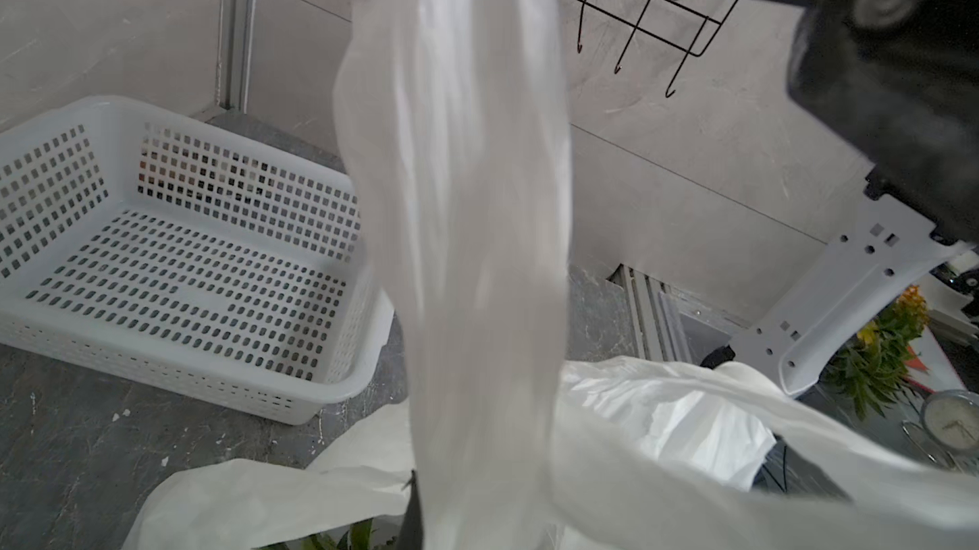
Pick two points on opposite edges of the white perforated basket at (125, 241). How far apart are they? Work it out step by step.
Actual span ≈ 25.2 cm
Opposite edges: (90, 366), (163, 110)
Span in pixels = √((163 - 90)² + (366 - 110)²) = 266 px
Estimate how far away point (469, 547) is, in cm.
7.5
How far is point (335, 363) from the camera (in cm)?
42.6
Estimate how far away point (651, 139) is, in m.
0.687
